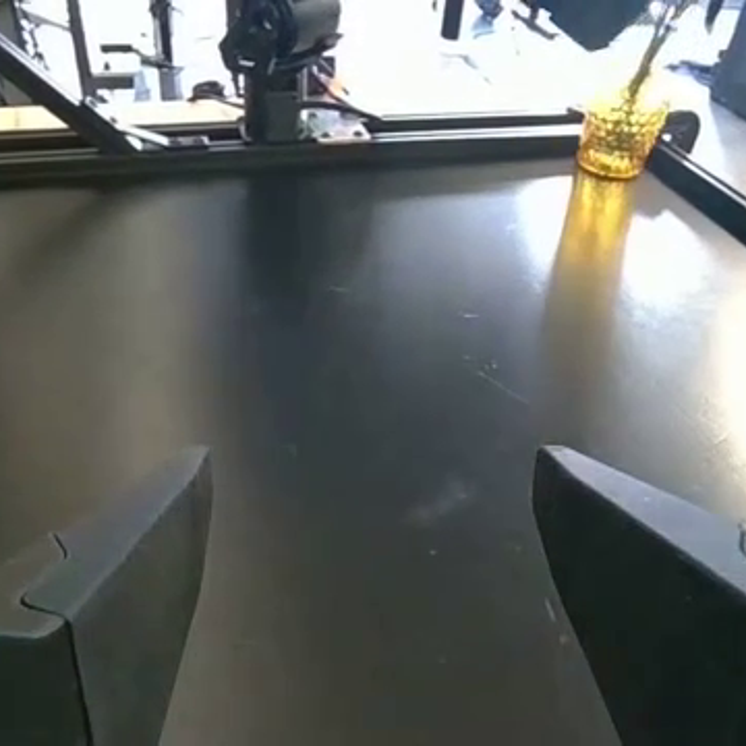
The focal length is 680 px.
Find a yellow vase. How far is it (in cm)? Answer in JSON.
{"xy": [626, 115], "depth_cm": 59.3}
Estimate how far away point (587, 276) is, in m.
0.491
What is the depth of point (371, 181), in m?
0.605
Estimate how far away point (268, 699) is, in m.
0.251
